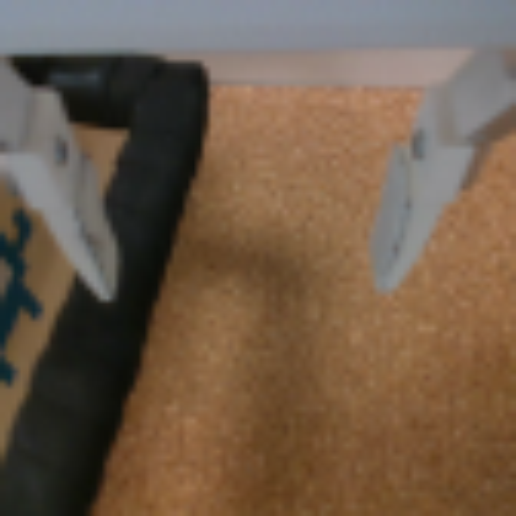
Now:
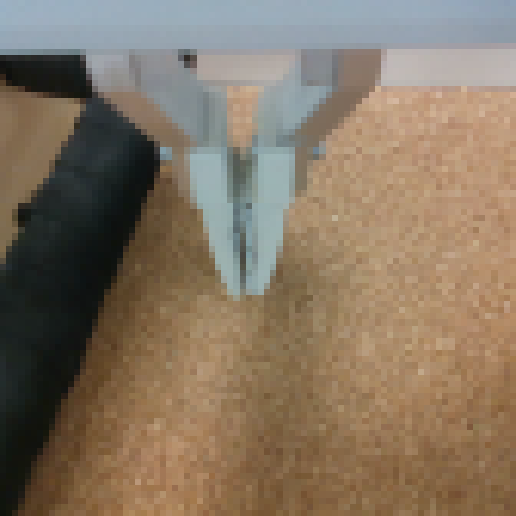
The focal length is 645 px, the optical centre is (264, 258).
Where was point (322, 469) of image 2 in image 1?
[322, 441]
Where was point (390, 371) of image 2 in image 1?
[378, 354]
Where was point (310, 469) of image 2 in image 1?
[311, 442]
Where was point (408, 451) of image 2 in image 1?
[395, 424]
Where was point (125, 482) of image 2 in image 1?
[149, 458]
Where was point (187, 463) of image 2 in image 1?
[202, 440]
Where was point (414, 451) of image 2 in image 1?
[400, 423]
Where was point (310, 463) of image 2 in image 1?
[311, 437]
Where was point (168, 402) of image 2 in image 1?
[183, 386]
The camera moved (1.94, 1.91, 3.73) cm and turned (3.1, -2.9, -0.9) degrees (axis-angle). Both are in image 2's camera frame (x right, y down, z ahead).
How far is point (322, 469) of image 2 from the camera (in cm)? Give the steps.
Match in image 1: (322, 441)
Lens distortion: small
Corrected for the turn = (322, 441) rotated by (-3.1, 2.9, 0.9) degrees = (353, 482)
Disparity in x = 353 - 322 = 31 px
Pixels from centre = 353 - 264 = 89 px
Depth = (focal length · move right - pixels from centre · move ahead) / disparity = (645 · 1.94 - 89 · 3.73) / 31 = (1251.3 - 331.97) / 31 = 919.33 / 31 = 29.7 cm
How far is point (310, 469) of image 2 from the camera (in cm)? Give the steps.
Match in image 1: (311, 442)
Lens distortion: small
Corrected for the turn = (311, 442) rotated by (-3.1, 2.9, 0.9) degrees = (342, 482)
Disparity in x = 342 - 310 = 32 px
Pixels from centre = 342 - 264 = 78 px
Depth = (focal length · move right - pixels from centre · move ahead) / disparity = (645 · 1.94 - 78 · 3.73) / 32 = (1251.3 - 290.94) / 32 = 960.36 / 32 = 30.0 cm
